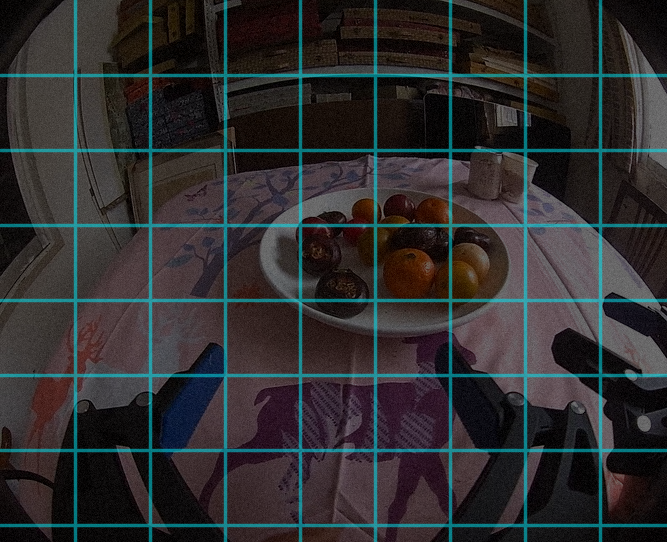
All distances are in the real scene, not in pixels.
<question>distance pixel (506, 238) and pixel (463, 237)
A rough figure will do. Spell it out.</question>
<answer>one hundred fifteen millimetres</answer>
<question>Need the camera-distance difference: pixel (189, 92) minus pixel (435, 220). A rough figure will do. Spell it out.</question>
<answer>seven hundred three millimetres</answer>
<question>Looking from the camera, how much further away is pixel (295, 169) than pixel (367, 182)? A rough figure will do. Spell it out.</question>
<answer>ninety millimetres</answer>
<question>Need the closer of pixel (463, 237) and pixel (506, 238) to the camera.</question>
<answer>pixel (463, 237)</answer>
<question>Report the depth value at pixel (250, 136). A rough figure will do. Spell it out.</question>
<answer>one thousand five millimetres</answer>
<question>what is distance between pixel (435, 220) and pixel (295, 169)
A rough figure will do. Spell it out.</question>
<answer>three hundred seventy-three millimetres</answer>
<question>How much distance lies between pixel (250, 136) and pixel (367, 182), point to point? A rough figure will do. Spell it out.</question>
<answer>eight hundred forty millimetres</answer>
